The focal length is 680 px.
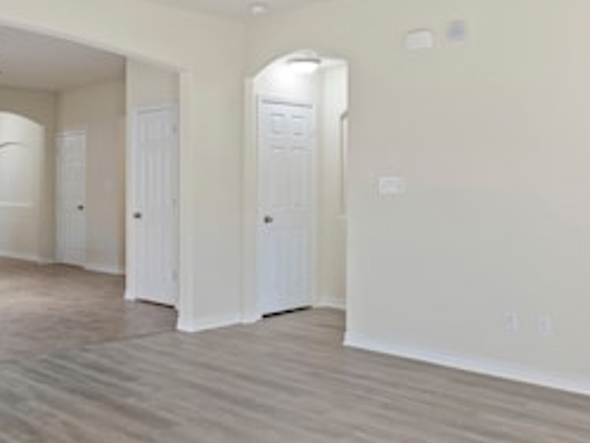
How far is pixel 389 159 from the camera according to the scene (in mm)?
5292

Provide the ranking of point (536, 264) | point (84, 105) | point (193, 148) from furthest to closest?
point (84, 105)
point (193, 148)
point (536, 264)

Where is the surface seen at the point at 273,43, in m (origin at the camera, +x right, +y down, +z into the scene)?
(-0.20, -1.62, 6.01)

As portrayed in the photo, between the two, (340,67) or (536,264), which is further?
(340,67)

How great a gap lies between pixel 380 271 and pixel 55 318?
3246 mm

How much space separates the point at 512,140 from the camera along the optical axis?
4569 mm

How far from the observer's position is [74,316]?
6.68 metres

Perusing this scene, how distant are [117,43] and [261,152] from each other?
181cm

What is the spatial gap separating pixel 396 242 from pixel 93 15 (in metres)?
2.95

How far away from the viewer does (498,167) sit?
465 cm

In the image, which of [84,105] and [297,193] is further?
[84,105]

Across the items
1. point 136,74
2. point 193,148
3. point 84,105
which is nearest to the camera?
point 193,148

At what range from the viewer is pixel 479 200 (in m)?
4.76

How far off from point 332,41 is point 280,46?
1.96 ft

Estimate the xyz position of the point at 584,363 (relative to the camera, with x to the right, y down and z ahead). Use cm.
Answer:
(180, 87, 435)

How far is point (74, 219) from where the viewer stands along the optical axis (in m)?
10.4

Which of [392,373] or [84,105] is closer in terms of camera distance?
[392,373]

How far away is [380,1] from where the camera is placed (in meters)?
5.22

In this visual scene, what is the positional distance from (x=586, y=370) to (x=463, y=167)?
1534 mm

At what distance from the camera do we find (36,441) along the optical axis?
3.52 meters

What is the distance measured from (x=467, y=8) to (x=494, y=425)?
277 centimetres

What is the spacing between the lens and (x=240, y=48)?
6266mm

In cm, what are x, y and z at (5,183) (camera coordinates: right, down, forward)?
(-511, -70, 1175)
